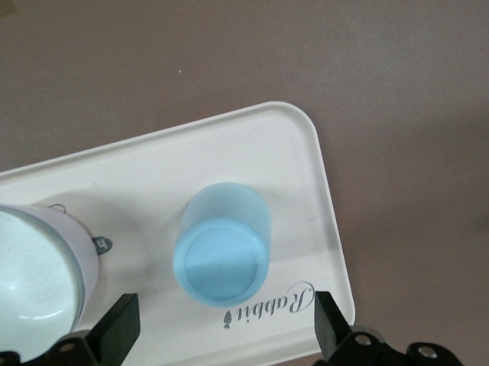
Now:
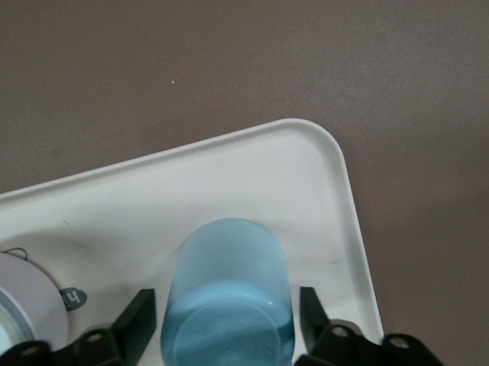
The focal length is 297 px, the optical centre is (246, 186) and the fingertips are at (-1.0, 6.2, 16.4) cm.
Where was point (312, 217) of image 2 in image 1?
[292, 182]
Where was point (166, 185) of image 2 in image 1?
[175, 155]
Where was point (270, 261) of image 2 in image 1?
[255, 211]
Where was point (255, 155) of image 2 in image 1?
[246, 131]
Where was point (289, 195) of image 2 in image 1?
[273, 164]
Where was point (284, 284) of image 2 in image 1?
[265, 227]
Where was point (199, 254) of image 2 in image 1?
[201, 205]
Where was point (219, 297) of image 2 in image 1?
[215, 228]
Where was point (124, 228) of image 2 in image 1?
[141, 189]
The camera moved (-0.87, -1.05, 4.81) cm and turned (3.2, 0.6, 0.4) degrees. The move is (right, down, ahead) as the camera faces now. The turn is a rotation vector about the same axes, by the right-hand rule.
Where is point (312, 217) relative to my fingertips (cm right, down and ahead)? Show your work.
Same point in image 1: (292, 182)
Lens distortion: small
With the camera's turn undone = (292, 182) rotated by (-3.2, -0.6, -0.4) degrees = (289, 198)
Shift in x = 289 - 312 = -23 px
Pixels from centre = 289 - 246 = 43 px
Depth = (focal length * move right - pixels from centre * move ahead) / shift = (297 * (-0.87) - 43 * 4.81) / (-23) = (-258.39 - 206.83) / (-23) = -465.22 / (-23) = 20.2 cm
Right of the camera = (x - centre x) * depth / focal length = (312 - 246) * 20.2 / 297 = 4.5 cm
Down from the camera = (y - centre y) * depth / focal length = (217 - 186) * 20.2 / 297 = 2.1 cm
From the fingertips = (right, down, depth) - fingertips = (4.5, 2.1, 20.2) - (-1.0, 6.2, 16.4) = (5.5, -4.1, 3.8) cm
Between the fingers? no
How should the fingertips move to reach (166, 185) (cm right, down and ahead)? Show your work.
Same point in image 1: (175, 155)
Lens distortion: small
With the camera's turn undone = (175, 155) rotated by (-3.2, -0.6, -0.4) degrees = (172, 172)
Shift in y = 172 - 185 = -13 px
Pixels from centre = 172 - 186 = -14 px
Depth = (focal length * move down - pixels from centre * move ahead) / shift = (297 * (-1.05) - (-14) * 4.81) / (-13) = (-311.85 - (-67.34)) / (-13) = -244.51 / (-13) = 18.8 cm
Right of the camera = (x - centre x) * depth / focal length = (166 - 246) * 18.8 / 297 = -5.1 cm
Down from the camera = (y - centre y) * depth / focal length = (185 - 186) * 18.8 / 297 = -0.1 cm
From the fingertips = (right, down, depth) - fingertips = (-5.1, -0.1, 18.8) - (-1.0, 6.2, 16.4) = (-4.1, -6.3, 2.4) cm
Between the fingers? no
